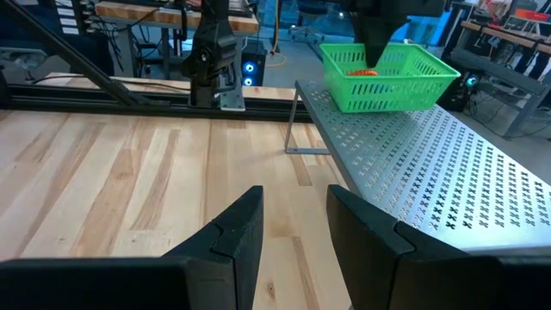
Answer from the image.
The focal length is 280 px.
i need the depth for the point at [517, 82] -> ~2.53m.
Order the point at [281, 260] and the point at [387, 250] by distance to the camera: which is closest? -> The point at [387, 250].
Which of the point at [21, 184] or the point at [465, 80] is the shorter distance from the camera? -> The point at [21, 184].
